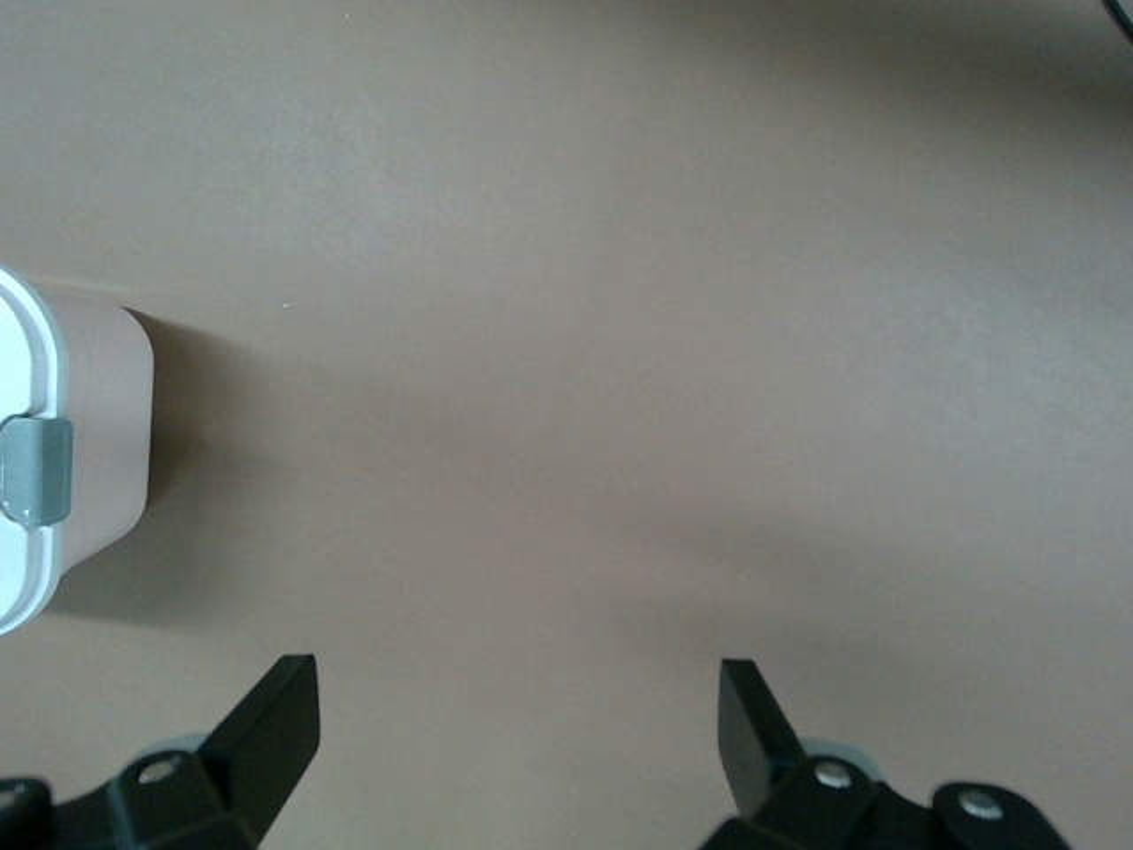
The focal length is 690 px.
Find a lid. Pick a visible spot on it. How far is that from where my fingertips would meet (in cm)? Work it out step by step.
Where the fingertips would meet: pixel (525, 677), depth ≈ 16.4 cm
Lid: pixel (38, 438), depth ≈ 39.3 cm
Forward = object depth − fingertip depth = 39.3 − 16.4 = 22.9 cm
Right of the fingertips ≈ -29.8 cm
Down from the fingertips ≈ -5.4 cm
Total distance = √(forward² + right² + down²) = √(22.9² + (-29.8)² + (-5.4)²) = 38.0 cm
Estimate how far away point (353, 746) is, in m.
0.586
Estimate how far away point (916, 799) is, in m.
0.583
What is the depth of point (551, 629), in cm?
56.7
